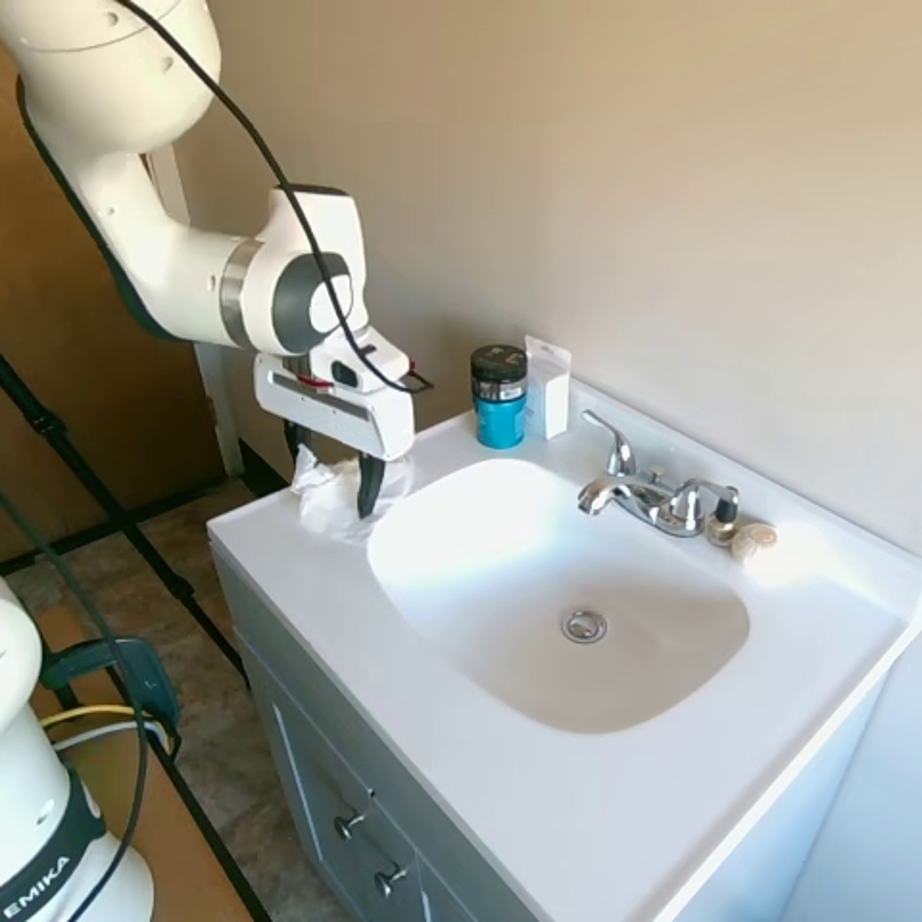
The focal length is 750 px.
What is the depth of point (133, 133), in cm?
44.3
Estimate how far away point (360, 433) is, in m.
0.761
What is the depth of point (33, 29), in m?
0.382
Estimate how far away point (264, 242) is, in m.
0.616
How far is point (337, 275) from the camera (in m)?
0.642
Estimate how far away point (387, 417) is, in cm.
73.0
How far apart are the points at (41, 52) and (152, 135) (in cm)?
6.5
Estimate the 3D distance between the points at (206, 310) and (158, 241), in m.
0.067
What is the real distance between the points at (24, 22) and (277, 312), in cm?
24.8
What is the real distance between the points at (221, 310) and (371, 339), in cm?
16.8
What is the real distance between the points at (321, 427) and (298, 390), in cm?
4.5
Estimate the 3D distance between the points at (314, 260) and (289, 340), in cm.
7.1
